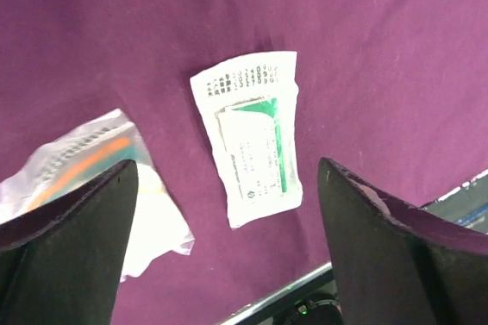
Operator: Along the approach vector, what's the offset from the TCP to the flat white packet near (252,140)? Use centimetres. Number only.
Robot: 5
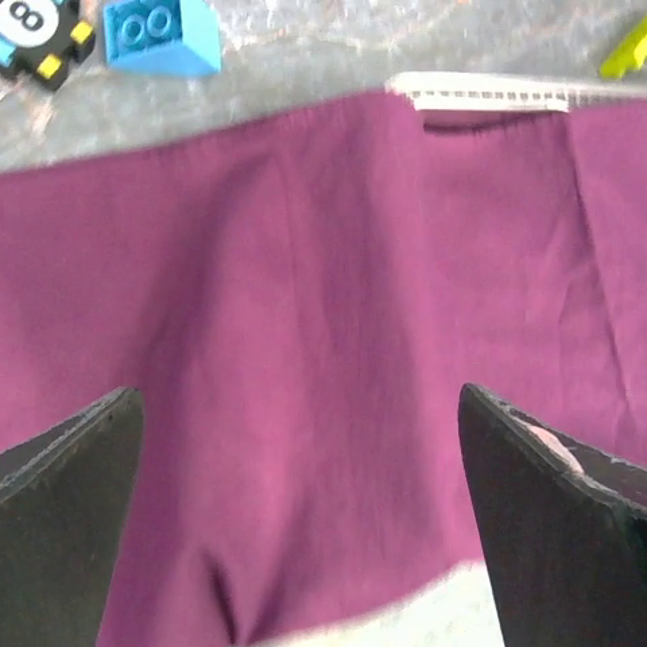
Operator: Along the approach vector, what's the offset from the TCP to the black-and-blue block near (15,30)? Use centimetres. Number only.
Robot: 20
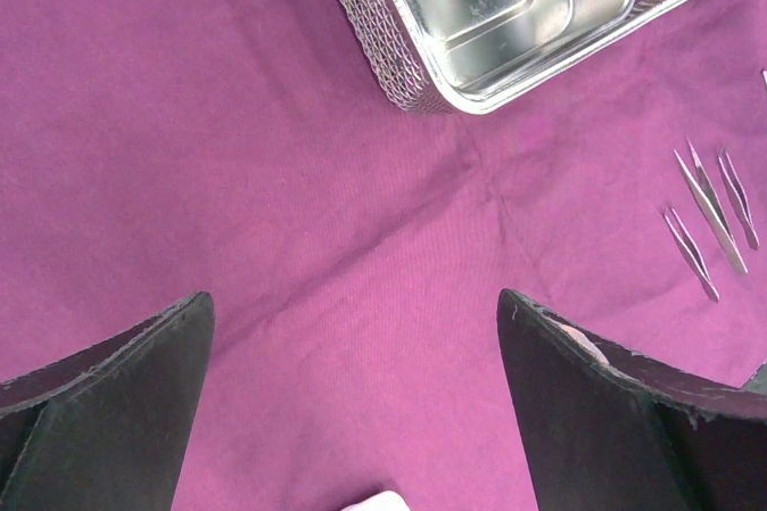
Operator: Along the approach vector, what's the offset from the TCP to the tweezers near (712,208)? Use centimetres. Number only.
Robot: 19
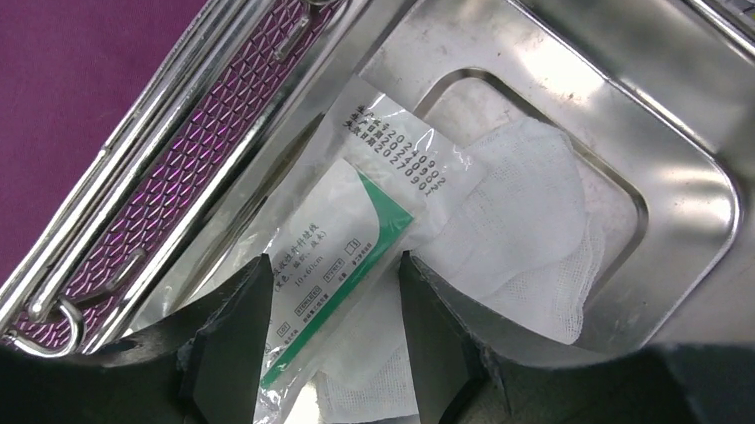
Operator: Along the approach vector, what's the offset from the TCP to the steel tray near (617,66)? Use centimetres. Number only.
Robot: 5
